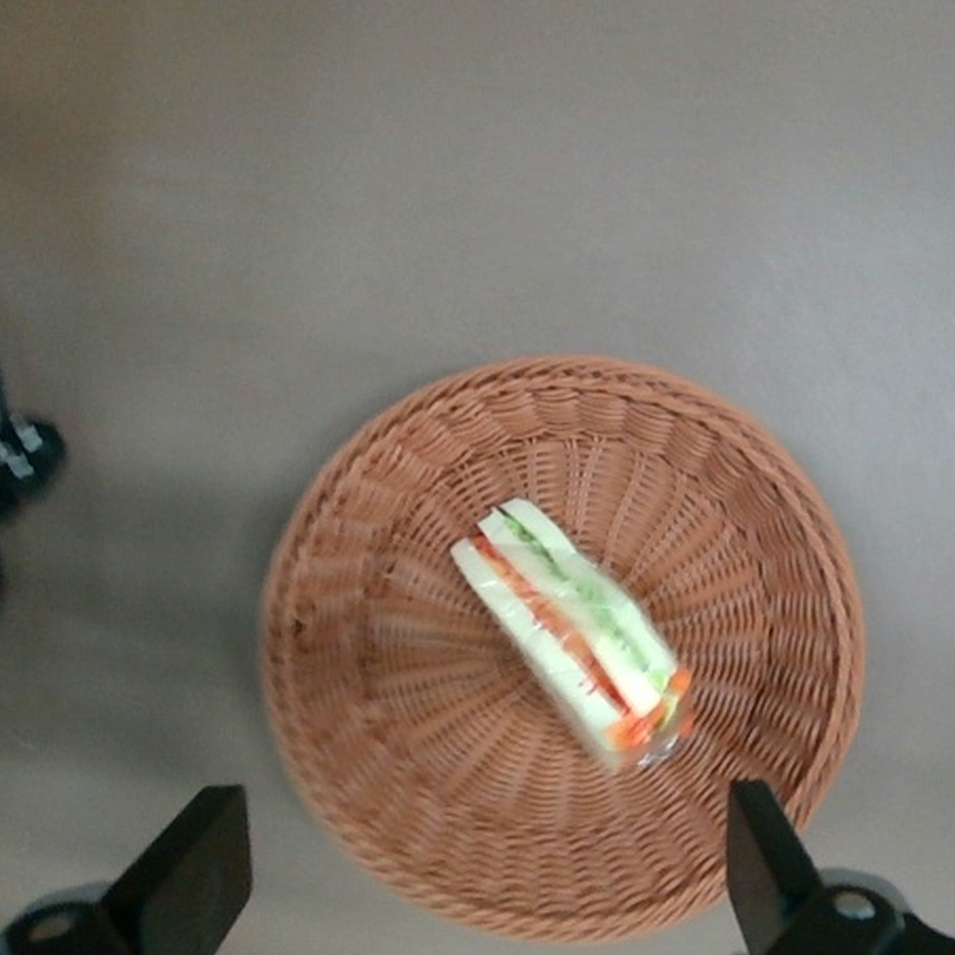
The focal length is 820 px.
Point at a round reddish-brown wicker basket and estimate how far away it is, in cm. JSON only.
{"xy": [429, 751], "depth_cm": 44.4}
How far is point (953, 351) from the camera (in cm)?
43.5
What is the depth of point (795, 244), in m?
0.427
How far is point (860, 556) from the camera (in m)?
0.449
